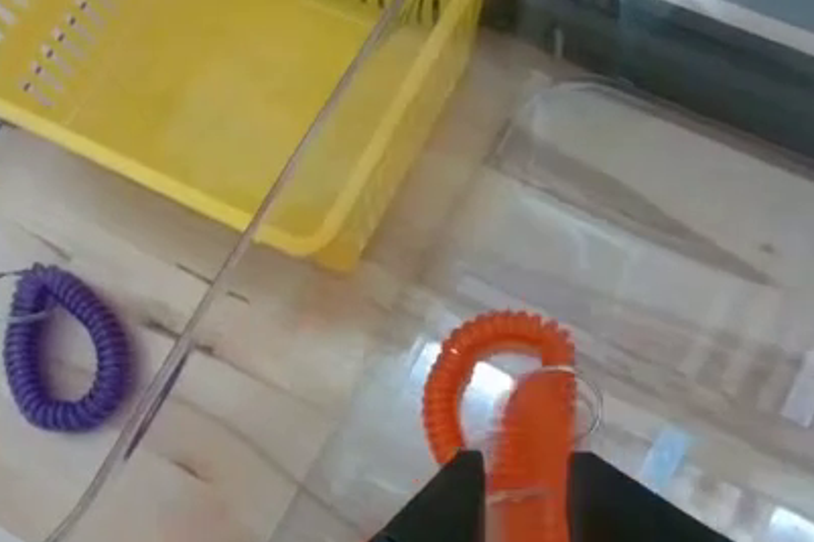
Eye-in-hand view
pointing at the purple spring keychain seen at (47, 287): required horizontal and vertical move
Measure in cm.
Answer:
Left: 15.1 cm / up: 0.1 cm
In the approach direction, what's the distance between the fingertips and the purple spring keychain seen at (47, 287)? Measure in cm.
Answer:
12.0 cm
